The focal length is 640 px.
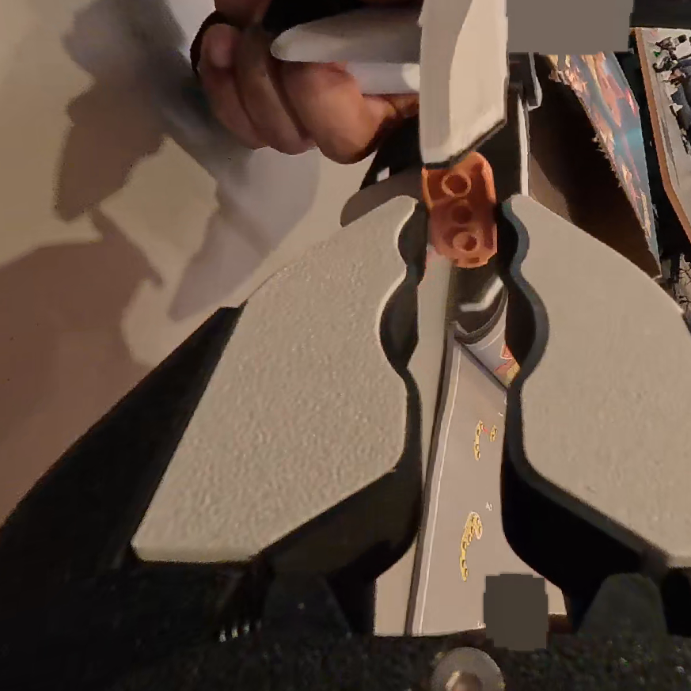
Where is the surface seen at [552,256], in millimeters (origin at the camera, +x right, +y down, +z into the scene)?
(35, -15, 101)

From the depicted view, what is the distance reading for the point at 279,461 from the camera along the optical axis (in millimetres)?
77

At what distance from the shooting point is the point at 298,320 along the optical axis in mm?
96

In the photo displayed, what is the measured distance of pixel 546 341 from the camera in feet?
0.285

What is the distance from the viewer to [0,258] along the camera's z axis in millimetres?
191

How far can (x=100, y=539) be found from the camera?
7.3 centimetres

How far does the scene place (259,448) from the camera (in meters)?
0.079

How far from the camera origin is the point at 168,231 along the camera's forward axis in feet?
0.766

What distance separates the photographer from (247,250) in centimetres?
25.9

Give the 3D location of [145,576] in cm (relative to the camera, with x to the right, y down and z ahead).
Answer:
(-1.8, 2.1, 6.9)

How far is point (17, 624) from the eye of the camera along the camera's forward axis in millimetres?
68
